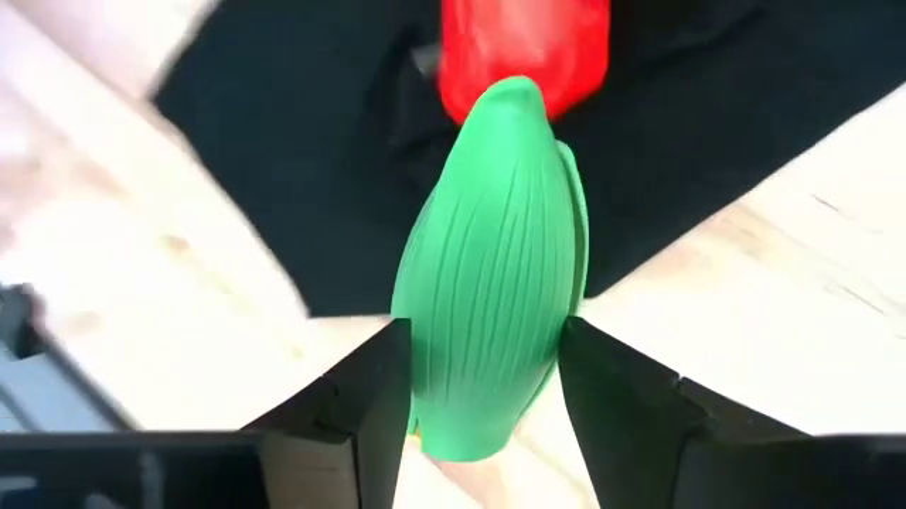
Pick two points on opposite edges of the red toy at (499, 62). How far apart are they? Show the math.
True size ≈ 5.5 cm
Opposite edges: (440, 62), (608, 62)
Apparent size = 608 − 440 = 168 px
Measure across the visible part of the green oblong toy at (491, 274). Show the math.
True size ≈ 8.4 cm
Opposite edges: (423, 447), (550, 129)
Apparent size = √((550 − 423)² + (447 − 129)²) = 342 px
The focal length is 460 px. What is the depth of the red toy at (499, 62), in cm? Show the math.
Depth = focal length × true size / apparent size = 460 × 5.5 / 168 = 15.1 cm
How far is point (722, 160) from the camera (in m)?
0.167
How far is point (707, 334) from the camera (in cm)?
18.0
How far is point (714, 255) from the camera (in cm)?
17.5
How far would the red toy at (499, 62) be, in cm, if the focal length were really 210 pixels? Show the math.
Depth = focal length × true size / apparent size = 210 × 5.5 / 168 = 6.9 cm
